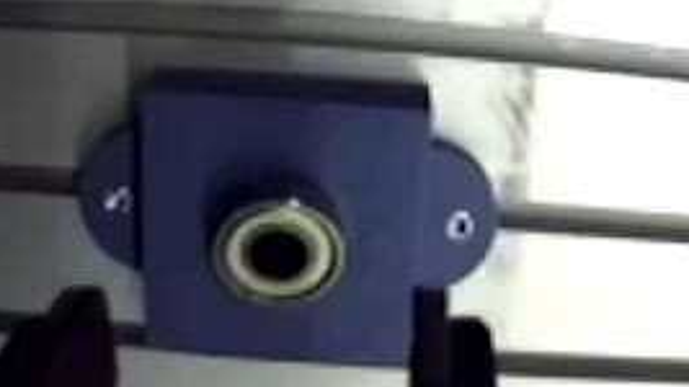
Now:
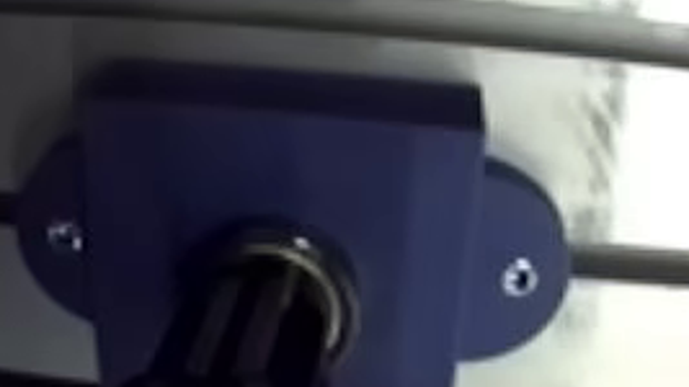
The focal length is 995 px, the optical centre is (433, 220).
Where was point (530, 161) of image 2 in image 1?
[466, 139]
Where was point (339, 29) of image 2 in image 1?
[325, 44]
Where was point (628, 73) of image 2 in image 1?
[537, 73]
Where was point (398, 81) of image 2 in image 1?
[369, 81]
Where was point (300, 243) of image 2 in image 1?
[295, 204]
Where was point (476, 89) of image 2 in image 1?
[425, 86]
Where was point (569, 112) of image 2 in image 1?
[494, 102]
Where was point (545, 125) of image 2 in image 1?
[477, 112]
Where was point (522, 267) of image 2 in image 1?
[461, 216]
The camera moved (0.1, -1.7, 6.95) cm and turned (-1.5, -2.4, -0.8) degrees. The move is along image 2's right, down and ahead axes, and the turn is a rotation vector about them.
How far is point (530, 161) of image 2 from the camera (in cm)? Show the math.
In image 1: (466, 139)
Lens distortion: small
Corrected for the turn = (466, 139) rotated by (1.5, 2.4, 0.8) degrees = (509, 113)
Shift in y = 113 - 161 = -48 px
Pixels from centre = 113 - 220 = -107 px
Depth = (focal length * move down - pixels from centre * move ahead) / shift = (995 * (-1.7) - (-107) * 6.95) / (-48) = (-1691.5 - (-743.65)) / (-48) = -947.85 / (-48) = 19.7 cm
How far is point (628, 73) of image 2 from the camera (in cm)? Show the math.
In image 1: (537, 73)
Lens distortion: small
Corrected for the turn = (537, 73) rotated by (1.5, 2.4, 0.8) degrees = (582, 47)
Shift in x = 582 - 628 = -46 px
Pixels from centre = 582 - 433 = 149 px
Depth = (focal length * move right - pixels from centre * move ahead) / shift = (995 * 0.1 - 149 * 6.95) / (-46) = (99.5 - 1035.55) / (-46) = -936.05 / (-46) = 20.3 cm
